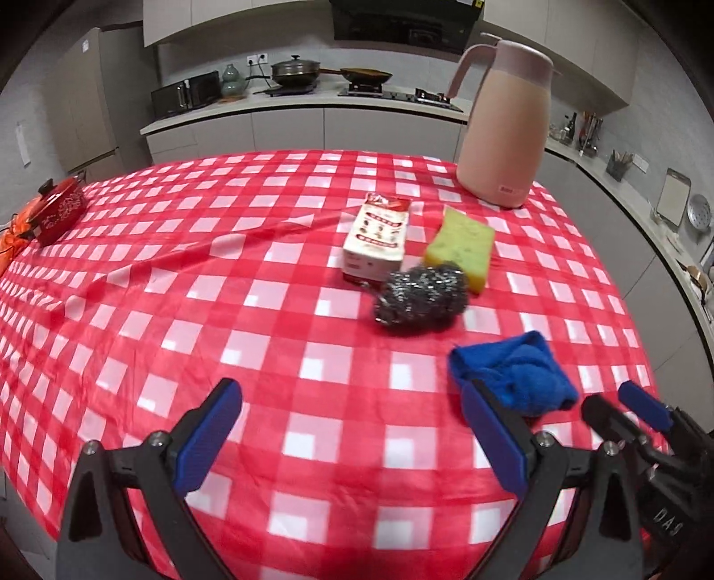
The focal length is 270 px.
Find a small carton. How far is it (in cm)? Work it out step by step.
Position in the image: (377, 241)
Edge pixels: (347, 235), (404, 244)
Apparent size = √((404 − 347)² + (244 − 235)²) = 58 px
Real size ≈ 5.0 cm
Depth = focal length × real size / apparent size = 270 × 5.0 / 58 = 23.3 cm
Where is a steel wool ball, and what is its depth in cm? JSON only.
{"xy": [422, 297], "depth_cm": 18.8}
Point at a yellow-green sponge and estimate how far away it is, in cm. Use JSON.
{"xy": [460, 246], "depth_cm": 24.7}
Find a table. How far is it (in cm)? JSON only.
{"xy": [179, 277], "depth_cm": 23.9}
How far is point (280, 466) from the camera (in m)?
0.143
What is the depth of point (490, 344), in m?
0.192
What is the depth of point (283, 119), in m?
1.251
